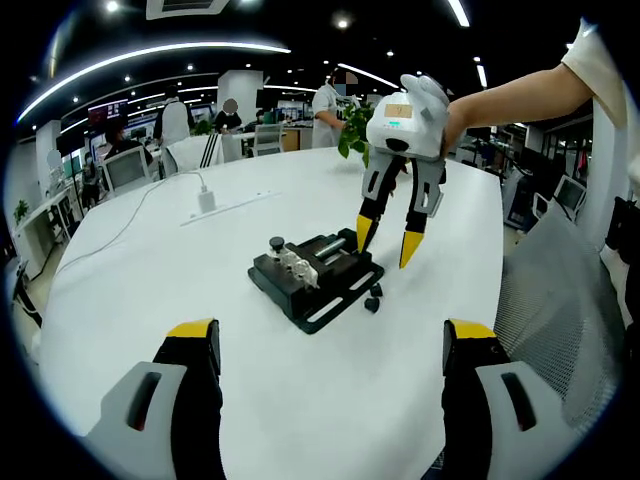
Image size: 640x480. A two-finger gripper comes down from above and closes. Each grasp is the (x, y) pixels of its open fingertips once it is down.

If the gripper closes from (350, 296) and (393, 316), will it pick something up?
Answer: Yes

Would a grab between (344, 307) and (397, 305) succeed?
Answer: Yes

